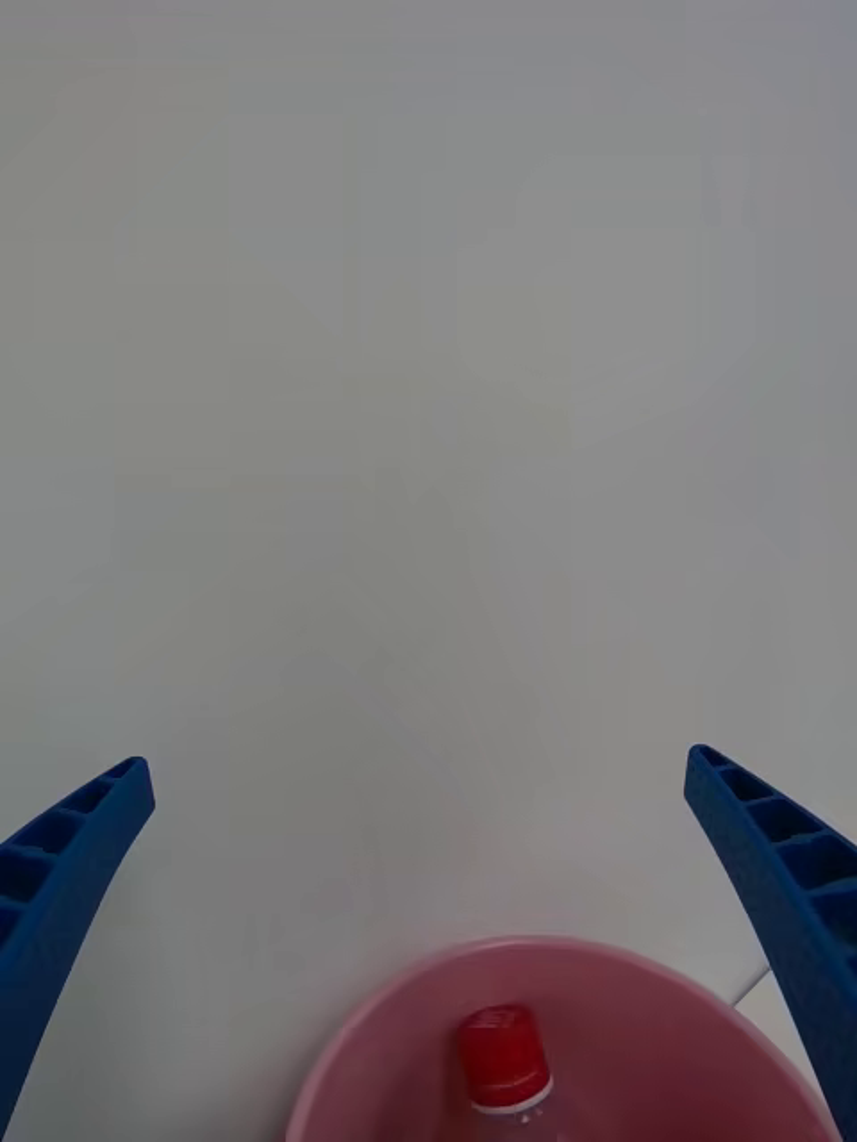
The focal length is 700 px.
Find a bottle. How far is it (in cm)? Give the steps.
Location: (509, 1084)
Opposite edges: (467, 1082), (548, 1071)
Span in pixels = sqrt((548 - 467)**2 + (1082 - 1071)**2) = 82 px
Physical span ~ 3.2 cm
Depth = focal length * physical span / span in pixels = 700 * 3.2 / 82 = 27.3 cm
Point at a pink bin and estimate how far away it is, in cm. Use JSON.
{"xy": [629, 1048], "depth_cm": 26.5}
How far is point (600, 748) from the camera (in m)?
0.306
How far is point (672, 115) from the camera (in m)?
0.277
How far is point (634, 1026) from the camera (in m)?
0.263
